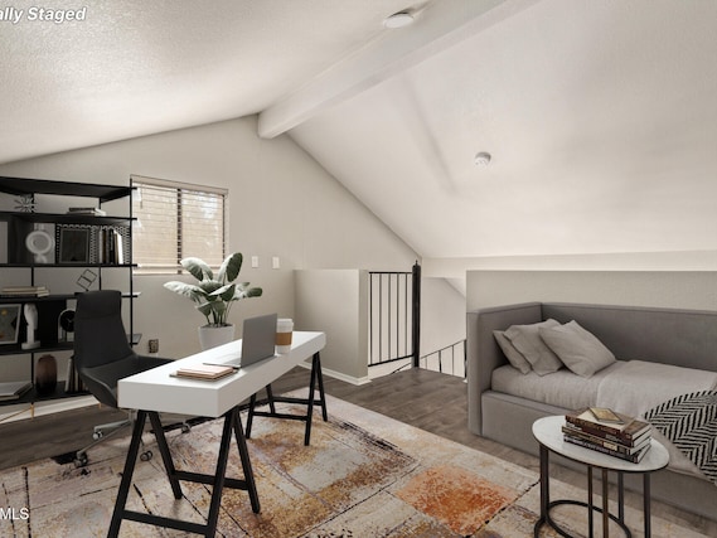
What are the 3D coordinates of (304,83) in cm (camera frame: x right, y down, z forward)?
(-52, -175, 366)

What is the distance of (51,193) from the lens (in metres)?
2.99

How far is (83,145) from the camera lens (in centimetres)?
322

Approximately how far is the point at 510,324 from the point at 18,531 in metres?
3.09

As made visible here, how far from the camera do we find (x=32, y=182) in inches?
105

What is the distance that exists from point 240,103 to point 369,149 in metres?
1.59

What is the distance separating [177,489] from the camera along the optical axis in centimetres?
192

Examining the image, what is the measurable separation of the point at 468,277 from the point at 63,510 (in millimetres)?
3841

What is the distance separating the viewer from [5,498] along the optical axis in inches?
74.9

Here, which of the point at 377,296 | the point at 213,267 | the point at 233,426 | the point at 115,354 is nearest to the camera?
the point at 233,426

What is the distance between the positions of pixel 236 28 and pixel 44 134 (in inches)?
62.6

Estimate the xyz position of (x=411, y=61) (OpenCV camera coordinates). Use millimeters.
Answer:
(382, -1520, 2874)

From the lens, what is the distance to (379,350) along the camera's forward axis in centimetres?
549

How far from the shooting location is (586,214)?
13.6ft

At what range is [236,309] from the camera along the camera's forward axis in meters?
4.35

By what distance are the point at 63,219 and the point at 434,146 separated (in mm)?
3427

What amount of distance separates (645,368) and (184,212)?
4.12 metres

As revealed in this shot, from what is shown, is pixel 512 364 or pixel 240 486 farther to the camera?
pixel 512 364

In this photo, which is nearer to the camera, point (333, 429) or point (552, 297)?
point (333, 429)

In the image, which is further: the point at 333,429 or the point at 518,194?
the point at 518,194

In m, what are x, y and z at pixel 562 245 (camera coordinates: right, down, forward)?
(2.43, -0.29, 4.76)

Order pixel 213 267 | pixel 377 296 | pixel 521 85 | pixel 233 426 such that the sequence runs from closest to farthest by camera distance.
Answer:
pixel 233 426 → pixel 521 85 → pixel 213 267 → pixel 377 296

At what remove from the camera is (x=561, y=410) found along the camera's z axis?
2431mm
